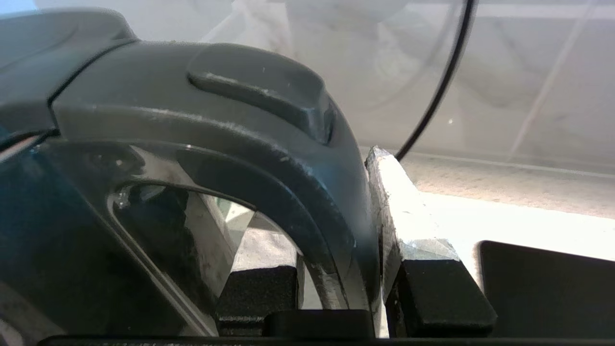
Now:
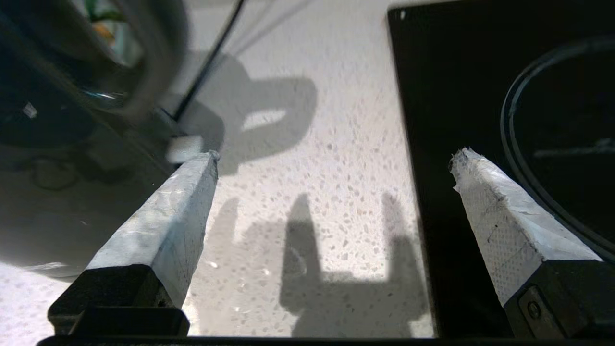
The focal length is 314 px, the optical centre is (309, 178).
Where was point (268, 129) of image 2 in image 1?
out of view
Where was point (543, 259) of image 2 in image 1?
on the gripper
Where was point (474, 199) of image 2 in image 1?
on the gripper
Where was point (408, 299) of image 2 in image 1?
out of view
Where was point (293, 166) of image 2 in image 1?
out of view
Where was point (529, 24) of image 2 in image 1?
out of view
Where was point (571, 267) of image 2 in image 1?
on the gripper
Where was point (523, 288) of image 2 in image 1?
on the gripper
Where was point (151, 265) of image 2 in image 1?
on the gripper
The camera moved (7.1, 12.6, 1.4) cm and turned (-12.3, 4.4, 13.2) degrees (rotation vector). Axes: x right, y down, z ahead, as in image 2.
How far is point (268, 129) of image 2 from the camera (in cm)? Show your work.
Match in image 1: out of view, so can't triangulate
Depth by eye ≈ 25.5 cm
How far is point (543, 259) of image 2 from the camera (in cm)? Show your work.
Match in image 1: it moves with the camera, so can't triangulate
Depth by eye ≈ 7.3 cm
